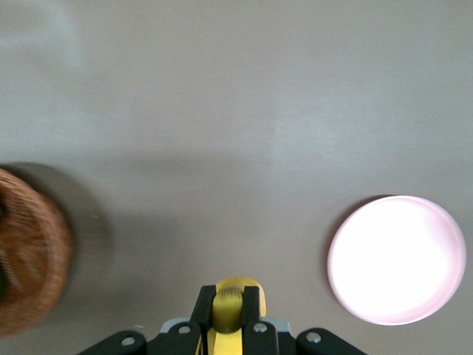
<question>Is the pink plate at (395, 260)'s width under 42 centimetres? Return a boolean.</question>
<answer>True</answer>
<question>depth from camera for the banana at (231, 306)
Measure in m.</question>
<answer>0.155 metres.</answer>
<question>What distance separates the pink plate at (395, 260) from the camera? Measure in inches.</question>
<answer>18.5 inches.</answer>
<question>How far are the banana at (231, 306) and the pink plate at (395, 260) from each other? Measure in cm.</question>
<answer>39.0 centimetres.</answer>
